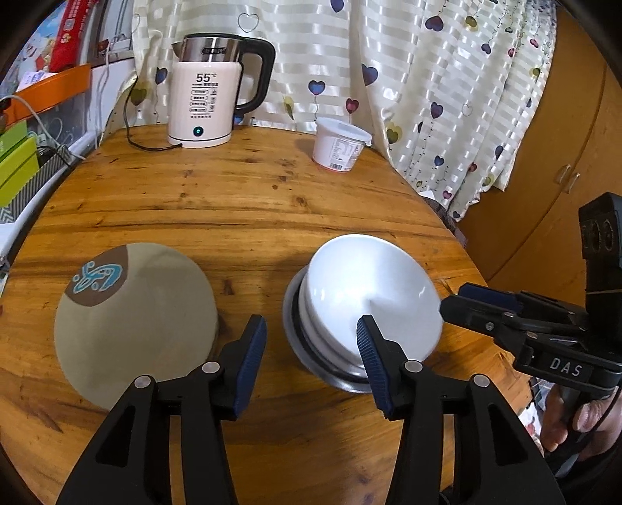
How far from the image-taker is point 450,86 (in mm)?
568

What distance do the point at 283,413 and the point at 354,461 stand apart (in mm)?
73

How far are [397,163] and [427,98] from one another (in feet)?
0.865

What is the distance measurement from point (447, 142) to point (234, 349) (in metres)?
1.019

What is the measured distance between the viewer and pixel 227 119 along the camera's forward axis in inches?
15.93

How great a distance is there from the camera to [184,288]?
0.174m

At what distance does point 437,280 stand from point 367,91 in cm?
52.1

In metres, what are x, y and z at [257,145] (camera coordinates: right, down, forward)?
(-0.111, -0.247, 0.463)

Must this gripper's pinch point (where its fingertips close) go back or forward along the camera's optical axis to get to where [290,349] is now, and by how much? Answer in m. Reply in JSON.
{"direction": "forward", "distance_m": 0.067}

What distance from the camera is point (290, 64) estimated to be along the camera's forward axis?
0.465m

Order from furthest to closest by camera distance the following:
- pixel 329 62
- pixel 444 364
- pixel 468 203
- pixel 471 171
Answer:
1. pixel 468 203
2. pixel 471 171
3. pixel 329 62
4. pixel 444 364

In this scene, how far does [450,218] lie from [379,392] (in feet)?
3.023

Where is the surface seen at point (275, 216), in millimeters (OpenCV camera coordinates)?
(-45, -59, 313)

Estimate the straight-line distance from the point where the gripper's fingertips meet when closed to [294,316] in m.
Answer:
0.046

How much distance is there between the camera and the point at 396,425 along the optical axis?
16.7 cm

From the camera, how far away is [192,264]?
0.187 m

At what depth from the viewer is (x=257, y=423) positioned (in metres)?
0.147

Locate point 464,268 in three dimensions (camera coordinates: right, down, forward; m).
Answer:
(0.278, 0.014, 0.363)

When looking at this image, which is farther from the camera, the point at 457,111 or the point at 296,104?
the point at 457,111

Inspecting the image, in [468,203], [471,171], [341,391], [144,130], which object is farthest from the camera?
[468,203]

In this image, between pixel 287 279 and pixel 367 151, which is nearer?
pixel 287 279

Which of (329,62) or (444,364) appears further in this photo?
(329,62)

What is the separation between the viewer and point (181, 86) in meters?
0.302

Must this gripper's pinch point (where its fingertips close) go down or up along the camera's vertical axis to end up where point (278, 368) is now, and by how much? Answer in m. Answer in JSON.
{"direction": "down", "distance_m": 0.055}

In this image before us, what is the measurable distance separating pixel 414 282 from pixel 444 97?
0.844 meters

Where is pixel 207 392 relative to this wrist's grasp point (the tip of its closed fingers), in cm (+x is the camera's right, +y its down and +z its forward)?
(-3.2, 0.7, -6.8)

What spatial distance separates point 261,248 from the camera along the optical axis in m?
0.267
